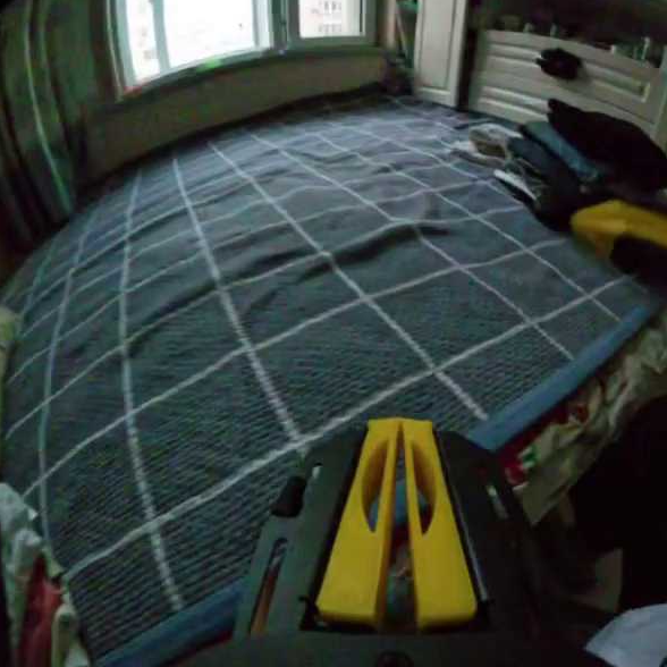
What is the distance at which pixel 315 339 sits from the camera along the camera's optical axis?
45.6 cm

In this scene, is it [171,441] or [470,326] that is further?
[470,326]

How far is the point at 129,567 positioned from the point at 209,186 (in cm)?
107.5

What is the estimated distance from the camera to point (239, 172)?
1.07 meters

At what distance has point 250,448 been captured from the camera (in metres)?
0.34

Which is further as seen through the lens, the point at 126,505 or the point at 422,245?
the point at 422,245

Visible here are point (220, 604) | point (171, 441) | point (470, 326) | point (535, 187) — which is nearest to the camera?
point (220, 604)

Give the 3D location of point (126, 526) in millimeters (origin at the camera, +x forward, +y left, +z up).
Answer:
(288, 255, -198)

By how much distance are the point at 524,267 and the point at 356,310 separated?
1.193 ft

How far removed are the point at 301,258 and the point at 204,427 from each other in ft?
1.20

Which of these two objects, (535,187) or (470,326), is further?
(535,187)

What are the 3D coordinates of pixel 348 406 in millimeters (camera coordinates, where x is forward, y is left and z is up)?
(370, -17, -85)

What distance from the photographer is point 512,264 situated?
574 mm

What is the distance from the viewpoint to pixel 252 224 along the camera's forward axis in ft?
2.44

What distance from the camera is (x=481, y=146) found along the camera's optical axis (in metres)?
1.04

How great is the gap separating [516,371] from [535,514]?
0.634 ft

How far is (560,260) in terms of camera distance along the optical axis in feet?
1.94

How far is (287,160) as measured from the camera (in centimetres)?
111.4

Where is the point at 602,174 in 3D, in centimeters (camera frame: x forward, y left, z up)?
(52.3, -56.0, 41.1)

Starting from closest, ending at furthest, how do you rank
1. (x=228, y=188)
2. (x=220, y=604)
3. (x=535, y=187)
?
(x=220, y=604)
(x=535, y=187)
(x=228, y=188)

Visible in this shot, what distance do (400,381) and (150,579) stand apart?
372 millimetres

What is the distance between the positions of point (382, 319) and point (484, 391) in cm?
18.4

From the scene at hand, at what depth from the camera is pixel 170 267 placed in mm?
663
